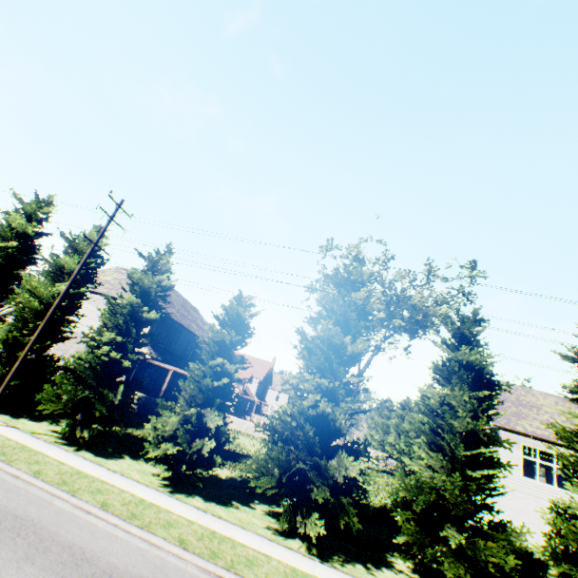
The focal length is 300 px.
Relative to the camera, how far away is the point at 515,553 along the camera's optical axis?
14953 mm

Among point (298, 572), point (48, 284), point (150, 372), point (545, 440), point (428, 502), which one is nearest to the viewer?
point (298, 572)

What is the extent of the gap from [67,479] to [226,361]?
670cm

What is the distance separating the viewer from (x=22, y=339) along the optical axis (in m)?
15.9

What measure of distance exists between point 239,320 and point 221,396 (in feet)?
11.9

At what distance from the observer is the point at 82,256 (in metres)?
17.9

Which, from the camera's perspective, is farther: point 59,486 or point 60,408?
point 60,408

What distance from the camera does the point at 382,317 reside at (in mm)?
33842

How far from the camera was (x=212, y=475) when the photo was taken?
1582cm

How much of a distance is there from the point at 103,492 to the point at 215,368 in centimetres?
565

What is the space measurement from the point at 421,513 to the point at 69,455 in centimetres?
1360

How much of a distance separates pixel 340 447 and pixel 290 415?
2437mm

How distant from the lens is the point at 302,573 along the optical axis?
9.01 m

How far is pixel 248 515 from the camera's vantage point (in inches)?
490

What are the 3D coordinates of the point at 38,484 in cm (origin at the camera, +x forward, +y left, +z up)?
(919, 753, -589)

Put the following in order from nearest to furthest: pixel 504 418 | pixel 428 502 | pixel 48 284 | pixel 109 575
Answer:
pixel 109 575, pixel 428 502, pixel 48 284, pixel 504 418

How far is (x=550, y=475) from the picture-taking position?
2721cm

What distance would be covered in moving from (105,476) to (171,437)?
2.54 m

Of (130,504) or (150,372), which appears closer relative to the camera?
(130,504)

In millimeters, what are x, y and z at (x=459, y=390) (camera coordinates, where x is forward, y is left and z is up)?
(12370, -6878, -4105)

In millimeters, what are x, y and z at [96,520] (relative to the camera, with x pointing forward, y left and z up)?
(8419, 5279, -6366)

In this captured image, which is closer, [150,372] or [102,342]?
[102,342]

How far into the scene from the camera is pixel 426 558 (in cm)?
1076
